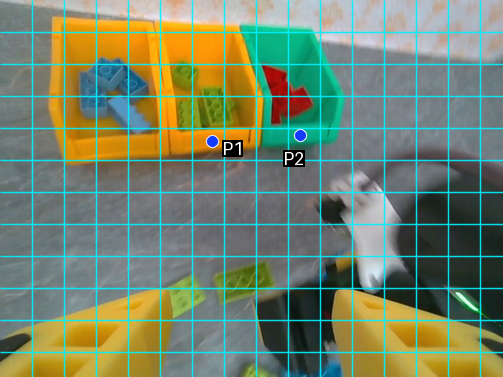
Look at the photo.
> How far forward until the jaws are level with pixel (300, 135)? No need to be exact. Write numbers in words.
Thirty-six centimetres.
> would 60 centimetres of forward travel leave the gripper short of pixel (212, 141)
No.
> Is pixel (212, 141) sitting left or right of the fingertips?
Left.
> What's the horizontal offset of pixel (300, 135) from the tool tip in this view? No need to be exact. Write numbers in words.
Seven centimetres right.
